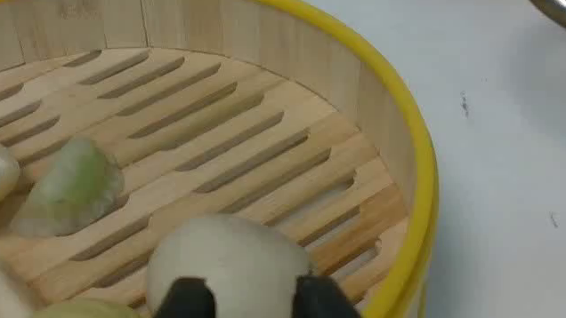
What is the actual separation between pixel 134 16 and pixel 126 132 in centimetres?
6.3

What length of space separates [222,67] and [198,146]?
5.3cm

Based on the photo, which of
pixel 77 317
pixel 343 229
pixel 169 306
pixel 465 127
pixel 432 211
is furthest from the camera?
pixel 465 127

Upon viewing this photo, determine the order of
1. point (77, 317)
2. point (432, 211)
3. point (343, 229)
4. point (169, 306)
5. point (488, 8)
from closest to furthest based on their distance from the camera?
point (169, 306) → point (77, 317) → point (432, 211) → point (343, 229) → point (488, 8)

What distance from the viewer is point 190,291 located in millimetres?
108

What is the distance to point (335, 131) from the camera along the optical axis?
0.323 metres

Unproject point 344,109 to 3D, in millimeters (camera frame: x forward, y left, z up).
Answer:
(326, -25, 20)

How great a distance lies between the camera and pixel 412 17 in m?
0.408

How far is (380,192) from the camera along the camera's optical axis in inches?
11.67

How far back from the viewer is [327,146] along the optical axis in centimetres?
31.7

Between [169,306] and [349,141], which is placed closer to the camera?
[169,306]

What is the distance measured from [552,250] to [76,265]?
17.0cm

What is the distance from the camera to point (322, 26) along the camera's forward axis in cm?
31.5

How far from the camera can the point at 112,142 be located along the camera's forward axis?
12.56 inches

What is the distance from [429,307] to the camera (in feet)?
0.912

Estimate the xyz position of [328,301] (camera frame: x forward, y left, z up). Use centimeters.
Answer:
(10.6, -0.6, -1.9)

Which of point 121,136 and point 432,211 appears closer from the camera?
point 432,211

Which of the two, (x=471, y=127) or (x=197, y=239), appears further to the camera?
(x=471, y=127)

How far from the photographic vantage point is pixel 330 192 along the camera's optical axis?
0.998ft

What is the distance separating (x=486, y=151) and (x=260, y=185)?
0.326 ft

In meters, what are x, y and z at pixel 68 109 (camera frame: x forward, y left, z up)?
(0.335, 0.091, 0.021)

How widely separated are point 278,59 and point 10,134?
0.117 meters

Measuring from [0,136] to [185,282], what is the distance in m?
0.235
